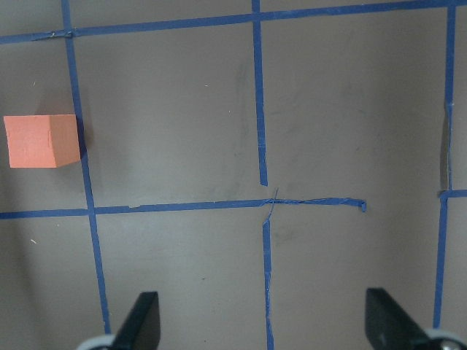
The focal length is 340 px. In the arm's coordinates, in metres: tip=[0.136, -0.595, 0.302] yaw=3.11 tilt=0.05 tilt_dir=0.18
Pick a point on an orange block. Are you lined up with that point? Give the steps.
Orange block: pixel (42, 141)
Where the gripper would land: (256, 193)
Offset right in the image ≈ -0.252 m
Offset up in the image ≈ 0.077 m
Image right, in the arm's axes = (cos(yaw), sin(yaw)) = (cos(3.11), sin(3.11)) = (-1.000, 0.032)
Image up, in the arm's axes = (-sin(yaw), cos(yaw)) = (-0.032, -1.000)
Move = offset right × image right + offset up × image up = -0.252 × (-1.000, 0.032) + 0.077 × (-0.032, -1.000) = (0.250, -0.085) m
New position = tip + move = (0.136, -0.595) + (0.250, -0.085) = (0.386, -0.680) m
Length of the move = √(0.250² + (-0.085)²) = 0.264 m
Lined up (within 0.02 m)? 0.264 ≥ 0.02, so no
